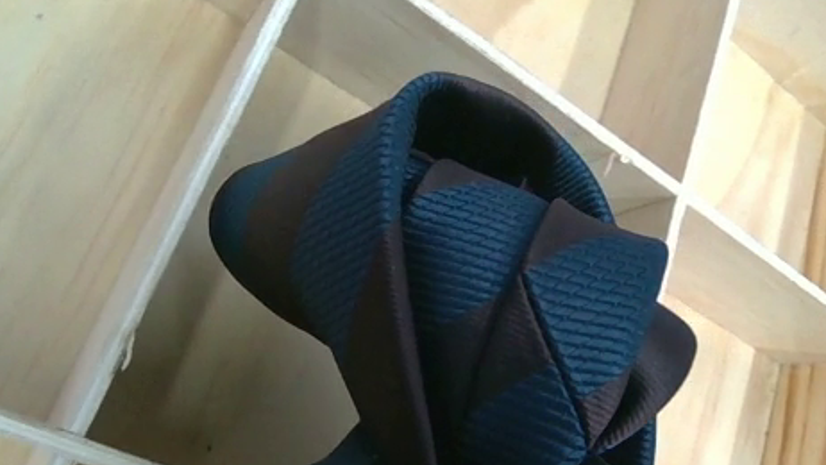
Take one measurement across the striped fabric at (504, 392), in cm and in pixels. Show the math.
Physical span ≈ 4.7 cm
Edges: (367, 442), (684, 327)
Span in the image = sqrt((684 - 367)^2 + (442 - 327)^2) = 337 px
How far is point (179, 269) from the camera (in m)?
0.17
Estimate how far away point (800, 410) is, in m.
0.27
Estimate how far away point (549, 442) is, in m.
0.09
